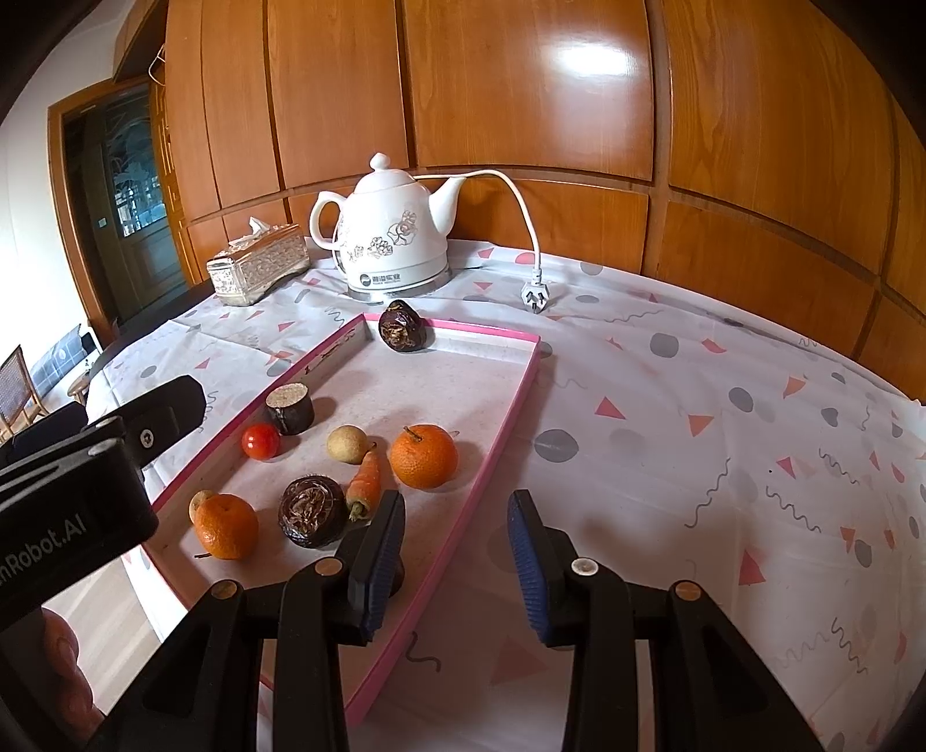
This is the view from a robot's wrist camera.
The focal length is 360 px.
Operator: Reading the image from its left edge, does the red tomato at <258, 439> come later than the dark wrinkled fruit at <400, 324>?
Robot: no
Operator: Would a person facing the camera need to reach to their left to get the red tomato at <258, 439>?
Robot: no
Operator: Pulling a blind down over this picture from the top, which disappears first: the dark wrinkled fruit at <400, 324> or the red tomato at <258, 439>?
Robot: the dark wrinkled fruit
